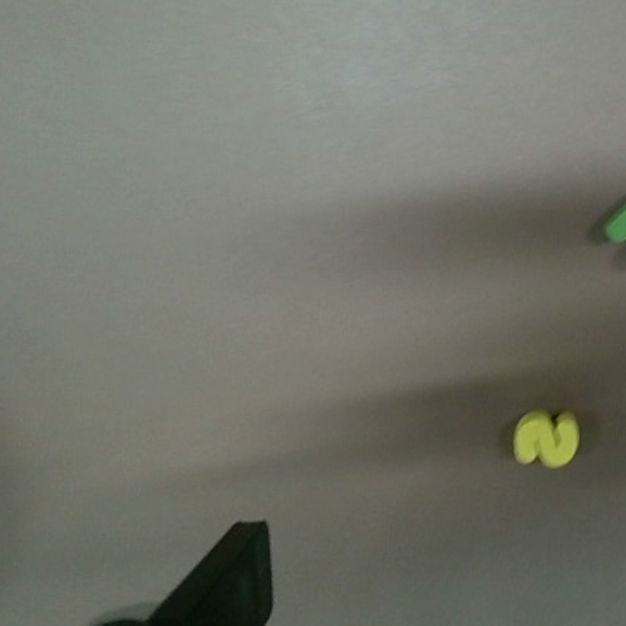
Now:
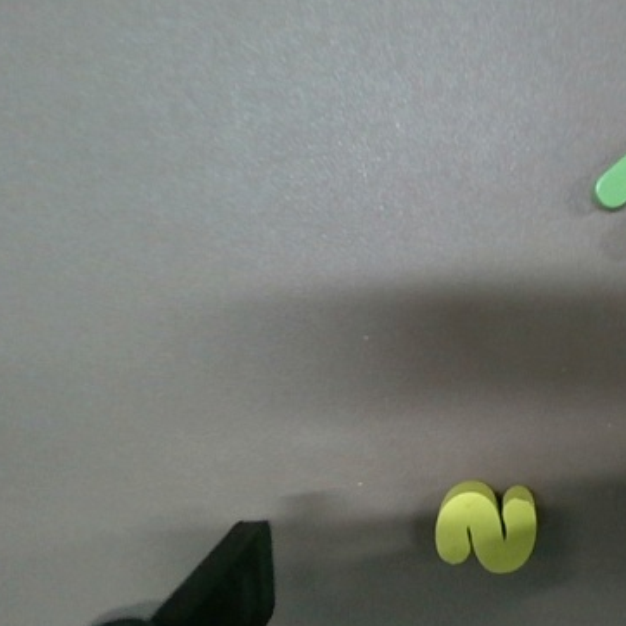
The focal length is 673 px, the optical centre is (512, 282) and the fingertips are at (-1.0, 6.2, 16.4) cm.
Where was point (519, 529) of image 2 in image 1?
[568, 439]
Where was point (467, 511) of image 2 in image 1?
[534, 431]
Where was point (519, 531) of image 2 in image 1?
[568, 441]
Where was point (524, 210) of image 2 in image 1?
[558, 239]
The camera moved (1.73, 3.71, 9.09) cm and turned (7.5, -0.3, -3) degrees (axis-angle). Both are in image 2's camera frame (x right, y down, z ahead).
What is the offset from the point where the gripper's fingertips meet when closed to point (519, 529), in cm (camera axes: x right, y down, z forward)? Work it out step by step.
In image 1: (568, 439)
Lens distortion: small
With the camera's turn undone = (568, 439) rotated by (-7.5, 0.3, 3) degrees = (563, 538)
Disparity in x = 563 - 519 = 44 px
Pixels from centre = 563 - 512 = 51 px
Depth = (focal length × move right - pixels from centre × move ahead) / disparity = (673 × 1.73 - 51 × 9.09) / 44 = (1164.29 - 463.59) / 44 = 700.7 / 44 = 15.9 cm
Right of the camera = (x - centre x) × depth / focal length = (519 - 512) × 15.9 / 673 = 0.2 cm
Down from the camera = (y - centre y) × depth / focal length = (529 - 282) × 15.9 / 673 = 5.8 cm
From the fingertips = (right, down, depth) - fingertips = (0.2, 5.8, 15.9) - (-1.0, 6.2, 16.4) = (1.2, -0.4, -0.5) cm
Between the fingers? yes
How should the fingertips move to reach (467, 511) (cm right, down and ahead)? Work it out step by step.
In image 1: (534, 431)
Lens distortion: small
With the camera's turn undone = (534, 431) rotated by (-7.5, 0.3, 3) degrees = (528, 528)
Disparity in x = 528 - 467 = 61 px
Pixels from centre = 528 - 512 = 16 px
Depth = (focal length × move right - pixels from centre × move ahead) / disparity = (673 × 1.73 - 16 × 9.09) / 61 = (1164.29 - 145.44) / 61 = 1018.85 / 61 = 16.7 cm
Right of the camera = (x - centre x) × depth / focal length = (467 - 512) × 16.7 / 673 = -1.1 cm
Down from the camera = (y - centre y) × depth / focal length = (511 - 282) × 16.7 / 673 = 5.7 cm
From the fingertips = (right, down, depth) - fingertips = (-1.1, 5.7, 16.7) - (-1.0, 6.2, 16.4) = (-0.1, -0.5, 0.3) cm
Between the fingers? yes
